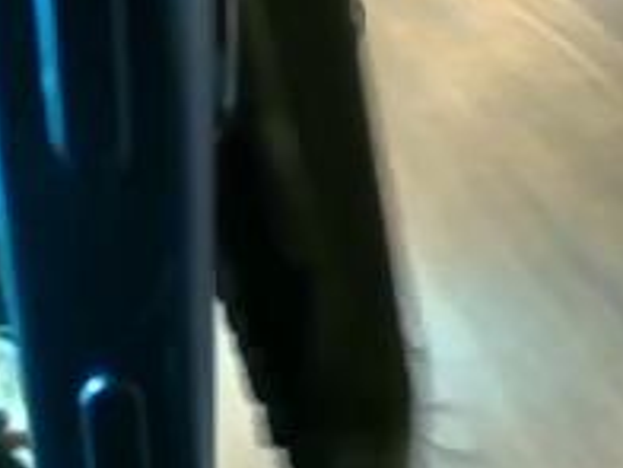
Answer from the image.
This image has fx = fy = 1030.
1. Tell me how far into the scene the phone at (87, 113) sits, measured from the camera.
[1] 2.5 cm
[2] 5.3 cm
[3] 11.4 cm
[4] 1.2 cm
2
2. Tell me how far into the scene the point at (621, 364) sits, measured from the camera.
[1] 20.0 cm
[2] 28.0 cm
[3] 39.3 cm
3
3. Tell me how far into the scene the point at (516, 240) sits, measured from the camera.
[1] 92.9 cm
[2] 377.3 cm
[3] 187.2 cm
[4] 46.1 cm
4
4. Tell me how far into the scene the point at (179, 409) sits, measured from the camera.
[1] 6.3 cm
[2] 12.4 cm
1
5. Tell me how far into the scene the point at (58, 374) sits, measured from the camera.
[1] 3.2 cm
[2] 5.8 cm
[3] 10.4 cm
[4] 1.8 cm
2
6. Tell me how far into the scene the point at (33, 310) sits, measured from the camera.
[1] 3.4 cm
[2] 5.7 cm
2
